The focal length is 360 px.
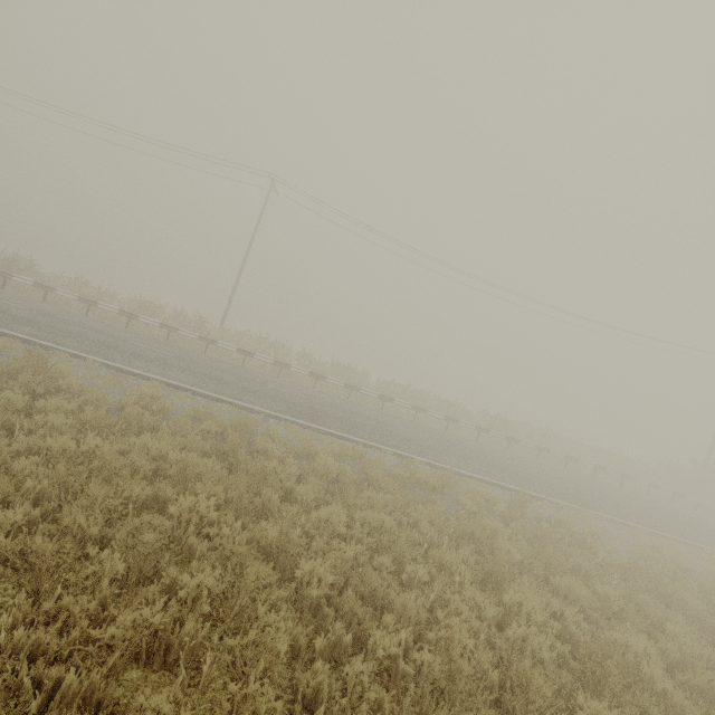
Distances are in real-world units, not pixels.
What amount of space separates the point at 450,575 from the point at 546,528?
135 inches

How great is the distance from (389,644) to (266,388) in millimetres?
11663

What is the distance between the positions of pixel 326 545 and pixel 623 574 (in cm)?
808

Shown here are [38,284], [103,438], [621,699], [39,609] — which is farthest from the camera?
[38,284]

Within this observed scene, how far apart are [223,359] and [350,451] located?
12.5 metres

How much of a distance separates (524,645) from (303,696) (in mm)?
3149

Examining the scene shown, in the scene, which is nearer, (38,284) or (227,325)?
(38,284)

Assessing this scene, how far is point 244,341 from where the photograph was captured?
70.5ft

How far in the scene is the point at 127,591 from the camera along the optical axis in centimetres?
405

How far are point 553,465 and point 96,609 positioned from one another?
24.0m

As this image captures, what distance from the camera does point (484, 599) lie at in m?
5.29

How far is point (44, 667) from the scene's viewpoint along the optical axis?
2842mm

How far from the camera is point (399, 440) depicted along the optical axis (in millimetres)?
13875

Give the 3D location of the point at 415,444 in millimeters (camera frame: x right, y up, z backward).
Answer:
(2282, -3434, -14180)

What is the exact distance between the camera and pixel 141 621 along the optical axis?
3.19 meters

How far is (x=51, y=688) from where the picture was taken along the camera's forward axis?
283 cm

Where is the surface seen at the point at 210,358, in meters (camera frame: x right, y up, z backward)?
(-7.20, -0.03, -17.53)

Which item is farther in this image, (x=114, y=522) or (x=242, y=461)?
(x=242, y=461)

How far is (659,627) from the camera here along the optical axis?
6.88 metres

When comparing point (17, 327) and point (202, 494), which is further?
point (17, 327)

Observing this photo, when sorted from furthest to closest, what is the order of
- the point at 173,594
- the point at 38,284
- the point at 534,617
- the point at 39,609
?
the point at 38,284 → the point at 534,617 → the point at 173,594 → the point at 39,609

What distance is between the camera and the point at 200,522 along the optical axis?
5.06 metres

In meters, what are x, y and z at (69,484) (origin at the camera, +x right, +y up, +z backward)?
(-4.01, -1.77, -4.98)
